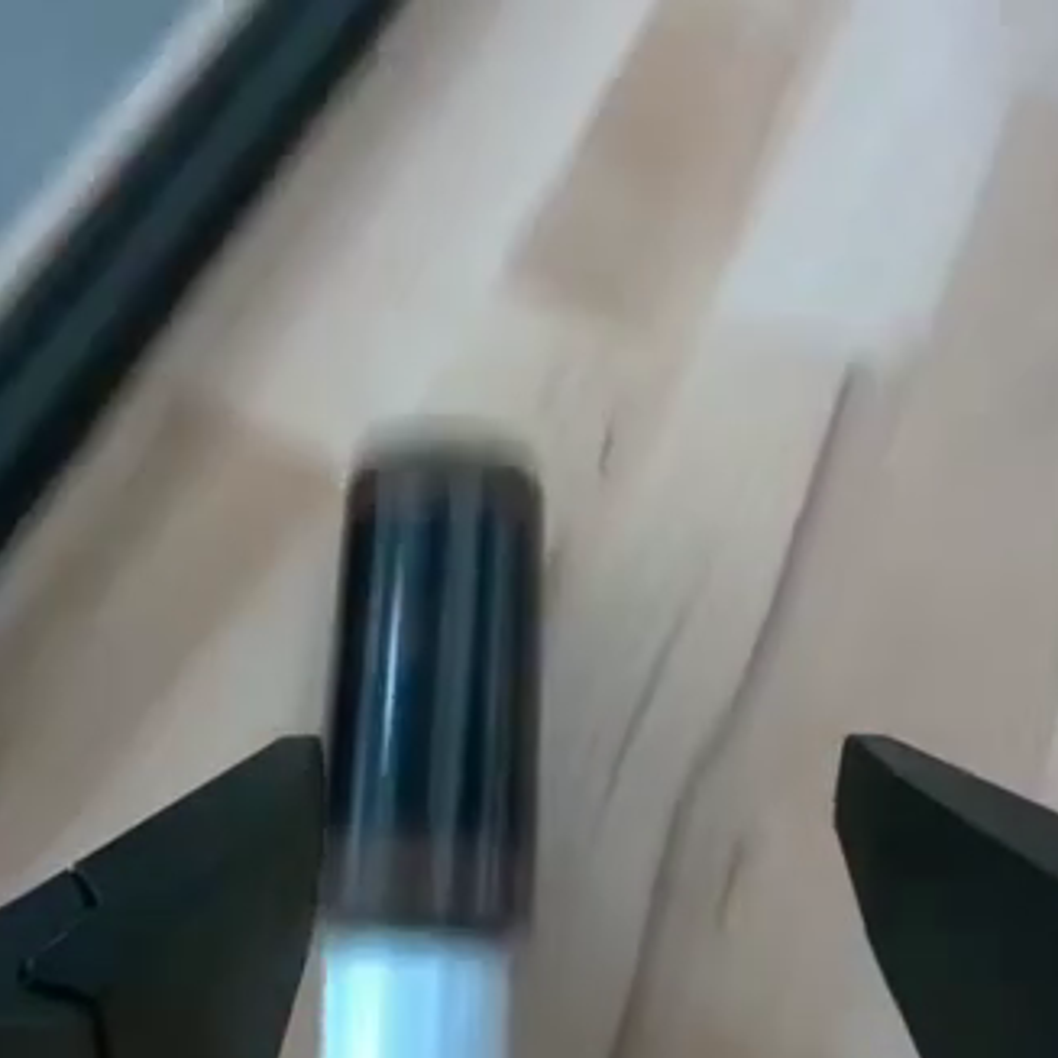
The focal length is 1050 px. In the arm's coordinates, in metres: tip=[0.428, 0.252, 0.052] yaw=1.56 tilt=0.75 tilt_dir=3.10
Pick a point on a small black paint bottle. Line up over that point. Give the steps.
Small black paint bottle: pixel (425, 729)
Going straight down, the gripper lands at: (552, 847)
Gap right in the picture ≈ -0.019 m
Gap up in the picture ≈ 0.015 m
Picture right, in the arm's axes = (cos(yaw), sin(yaw)) = (cos(1.56), sin(1.56)) = (0.011, 1.000)
Picture up, in the arm's axes = (-sin(yaw), cos(yaw)) = (-1.000, 0.011)
Move = gap right × picture right + gap up × picture up = -0.019 × (0.011, 1.000) + 0.015 × (-1.000, 0.011) = (-0.015, -0.019) m
Goal = tip + move = (0.428, 0.252) + (-0.015, -0.019) = (0.413, 0.233) m
Distance to move = √((-0.015)² + (-0.019)²) = 0.024 m
Lined up before the move (within 0.02 m)? 0.024 ≥ 0.02, so no
